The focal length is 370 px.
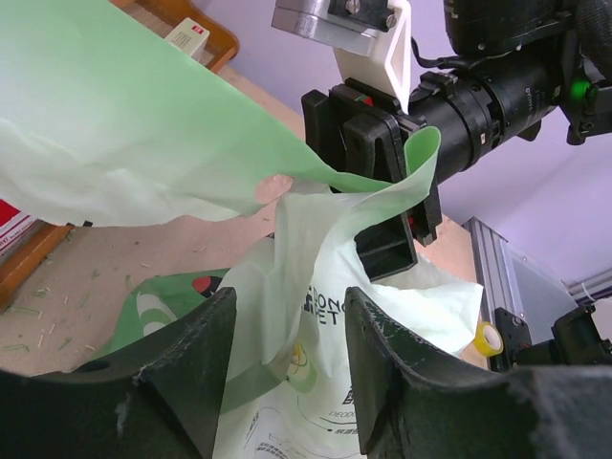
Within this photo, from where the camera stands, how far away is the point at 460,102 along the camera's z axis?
0.21m

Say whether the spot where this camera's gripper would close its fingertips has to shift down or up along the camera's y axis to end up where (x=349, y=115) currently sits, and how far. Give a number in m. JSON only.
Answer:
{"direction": "up", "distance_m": 0.089}

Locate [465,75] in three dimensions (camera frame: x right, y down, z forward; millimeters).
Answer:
(91, -92, 216)

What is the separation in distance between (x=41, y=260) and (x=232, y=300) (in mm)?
235

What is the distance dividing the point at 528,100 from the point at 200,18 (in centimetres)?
50.6

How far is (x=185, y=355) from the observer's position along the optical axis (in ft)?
0.28

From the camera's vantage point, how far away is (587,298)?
0.76m

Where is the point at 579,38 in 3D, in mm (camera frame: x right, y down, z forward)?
(143, -103, 196)

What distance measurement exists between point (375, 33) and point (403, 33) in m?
0.01

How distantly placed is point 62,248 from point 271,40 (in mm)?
423

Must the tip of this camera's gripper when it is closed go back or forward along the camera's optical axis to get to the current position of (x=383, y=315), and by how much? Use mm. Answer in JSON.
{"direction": "back", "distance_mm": 36}

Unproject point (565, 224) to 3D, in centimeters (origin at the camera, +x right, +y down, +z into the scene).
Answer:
(48.6, -1.6, 70.2)

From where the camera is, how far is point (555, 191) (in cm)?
66.0

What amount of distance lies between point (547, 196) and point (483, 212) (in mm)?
111

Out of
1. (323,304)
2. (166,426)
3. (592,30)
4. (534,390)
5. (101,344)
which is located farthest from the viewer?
(101,344)

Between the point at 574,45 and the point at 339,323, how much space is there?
19.7cm

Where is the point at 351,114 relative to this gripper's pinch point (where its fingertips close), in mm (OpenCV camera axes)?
(30, -89, 53)

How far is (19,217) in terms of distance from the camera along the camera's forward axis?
0.26 m

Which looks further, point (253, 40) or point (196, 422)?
point (253, 40)

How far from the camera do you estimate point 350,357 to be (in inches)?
5.12

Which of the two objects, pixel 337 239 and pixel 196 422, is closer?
pixel 196 422

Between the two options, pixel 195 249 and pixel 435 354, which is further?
pixel 195 249

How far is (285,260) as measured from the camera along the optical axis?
16.0 cm

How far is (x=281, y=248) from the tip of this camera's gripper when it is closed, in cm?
2.4

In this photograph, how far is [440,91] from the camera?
217 mm

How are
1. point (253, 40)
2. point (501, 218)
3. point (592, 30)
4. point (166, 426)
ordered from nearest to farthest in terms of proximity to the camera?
point (166, 426)
point (592, 30)
point (253, 40)
point (501, 218)

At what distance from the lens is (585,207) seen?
66.7cm
